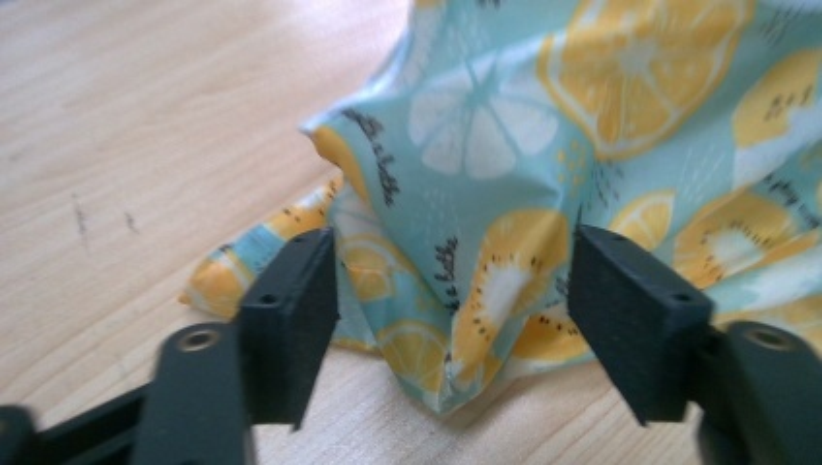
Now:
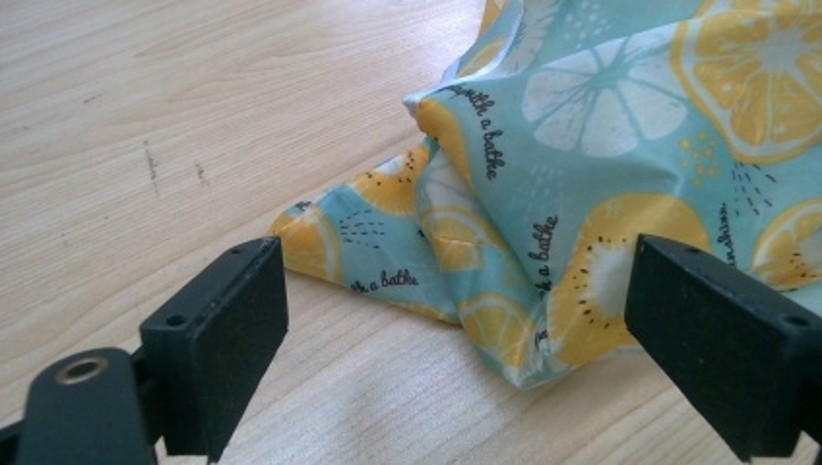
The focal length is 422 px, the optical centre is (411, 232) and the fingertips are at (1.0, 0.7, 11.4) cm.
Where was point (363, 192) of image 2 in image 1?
[280, 231]
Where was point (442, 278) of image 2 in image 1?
[360, 308]
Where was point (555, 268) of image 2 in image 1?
[461, 287]
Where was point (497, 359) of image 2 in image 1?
[415, 386]
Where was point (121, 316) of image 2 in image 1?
[48, 382]
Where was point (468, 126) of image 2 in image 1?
[361, 154]
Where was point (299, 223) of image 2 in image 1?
[216, 269]
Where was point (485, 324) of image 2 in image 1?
[402, 351]
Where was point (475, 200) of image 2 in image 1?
[383, 227]
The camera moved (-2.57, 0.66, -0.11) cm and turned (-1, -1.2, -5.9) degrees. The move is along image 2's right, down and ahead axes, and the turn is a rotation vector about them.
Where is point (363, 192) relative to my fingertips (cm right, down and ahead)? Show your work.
In image 1: (280, 231)
Lens distortion: small
With the camera's turn undone = (280, 231) rotated by (1, 1.2, 5.9) degrees = (291, 211)
Shift in x = 291 - 363 = -72 px
Pixels from centre = 291 - 411 = -120 px
Depth = (focal length * move right - pixels from centre * move ahead) / shift = (422 * (-2.57) - (-120) * (-0.11)) / (-72) = (-1084.54 - 13.2) / (-72) = -1097.74 / (-72) = 15.2 cm
Right of the camera = (x - centre x) * depth / focal length = (363 - 411) * 15.2 / 422 = -1.7 cm
Down from the camera = (y - centre y) * depth / focal length = (192 - 232) * 15.2 / 422 = -1.4 cm
From the fingertips = (right, down, depth) - fingertips = (-1.7, -1.4, 15.2) - (1.0, 0.7, 11.4) = (-2.7, -2.1, 3.8) cm
Between the fingers? no
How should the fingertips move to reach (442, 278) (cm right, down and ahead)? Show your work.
In image 1: (360, 308)
Lens distortion: small
With the camera's turn undone = (360, 308) rotated by (1, 1.2, 5.9) degrees = (362, 295)
Shift in x = 362 - 442 = -80 px
Pixels from centre = 362 - 411 = -49 px
Depth = (focal length * move right - pixels from centre * move ahead) / shift = (422 * (-2.57) - (-49) * (-0.11)) / (-80) = (-1084.54 - 5.39) / (-80) = -1089.93 / (-80) = 13.6 cm
Right of the camera = (x - centre x) * depth / focal length = (442 - 411) * 13.6 / 422 = 1.0 cm
Down from the camera = (y - centre y) * depth / focal length = (278 - 232) * 13.6 / 422 = 1.5 cm
From the fingertips = (right, down, depth) - fingertips = (1.0, 1.5, 13.6) - (1.0, 0.7, 11.4) = (0.0, 0.8, 2.2) cm
Between the fingers? no
